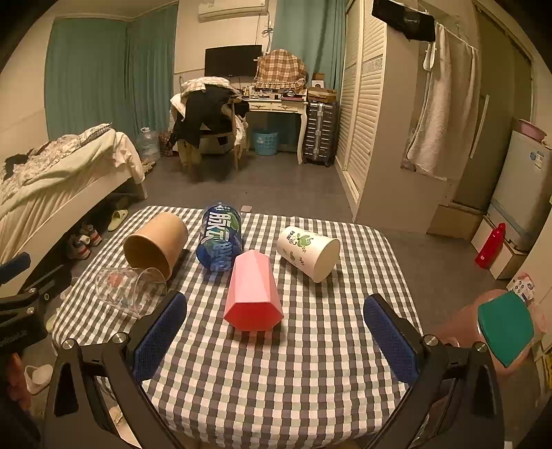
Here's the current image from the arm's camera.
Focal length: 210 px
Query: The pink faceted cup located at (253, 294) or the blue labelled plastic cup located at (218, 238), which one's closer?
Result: pink faceted cup
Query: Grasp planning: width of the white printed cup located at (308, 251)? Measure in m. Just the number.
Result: 0.059
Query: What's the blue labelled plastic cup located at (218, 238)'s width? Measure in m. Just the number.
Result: 0.062
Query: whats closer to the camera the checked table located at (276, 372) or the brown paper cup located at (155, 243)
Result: checked table
